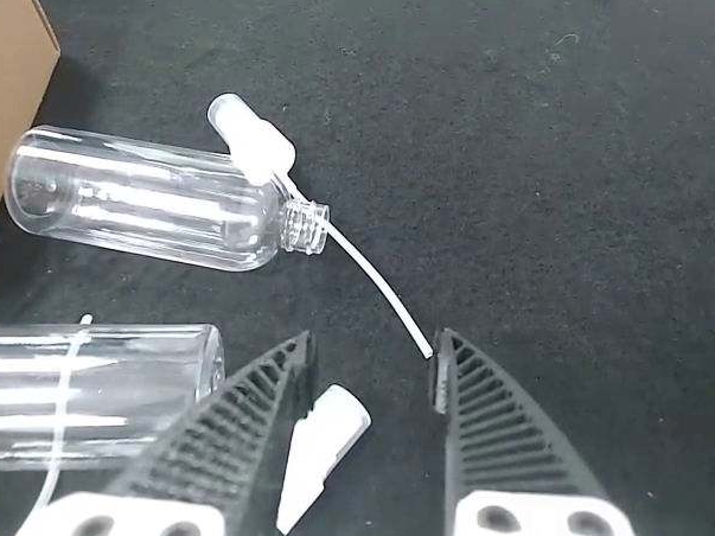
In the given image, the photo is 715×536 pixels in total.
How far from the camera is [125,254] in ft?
0.692

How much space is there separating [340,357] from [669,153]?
0.173 meters

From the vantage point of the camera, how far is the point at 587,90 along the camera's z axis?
258 mm

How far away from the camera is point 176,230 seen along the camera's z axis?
19.2 centimetres

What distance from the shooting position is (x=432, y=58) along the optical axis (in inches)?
10.66

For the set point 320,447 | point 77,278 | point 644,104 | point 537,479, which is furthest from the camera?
point 644,104

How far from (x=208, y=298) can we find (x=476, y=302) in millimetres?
100

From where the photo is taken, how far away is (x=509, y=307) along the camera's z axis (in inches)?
7.88

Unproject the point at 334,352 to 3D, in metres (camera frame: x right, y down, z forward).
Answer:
(-0.008, 0.030, 0.191)

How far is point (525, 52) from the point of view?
27.3 centimetres

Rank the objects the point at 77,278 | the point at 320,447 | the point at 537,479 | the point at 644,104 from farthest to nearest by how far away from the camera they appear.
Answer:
the point at 644,104, the point at 77,278, the point at 320,447, the point at 537,479

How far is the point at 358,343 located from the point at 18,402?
105 mm

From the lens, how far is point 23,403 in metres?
0.153

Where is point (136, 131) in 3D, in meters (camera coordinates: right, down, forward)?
(-0.101, -0.063, 0.245)

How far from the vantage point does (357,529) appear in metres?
0.163

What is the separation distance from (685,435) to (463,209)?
4.37 inches

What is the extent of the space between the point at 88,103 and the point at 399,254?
0.546 ft

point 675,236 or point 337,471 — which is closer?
point 337,471

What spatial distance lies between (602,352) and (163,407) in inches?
5.77

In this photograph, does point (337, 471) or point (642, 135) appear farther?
point (642, 135)

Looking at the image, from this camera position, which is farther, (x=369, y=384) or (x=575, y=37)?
(x=575, y=37)

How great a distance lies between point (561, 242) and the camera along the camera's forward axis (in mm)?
215

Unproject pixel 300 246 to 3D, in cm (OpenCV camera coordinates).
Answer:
(-2.1, -0.8, 19.8)
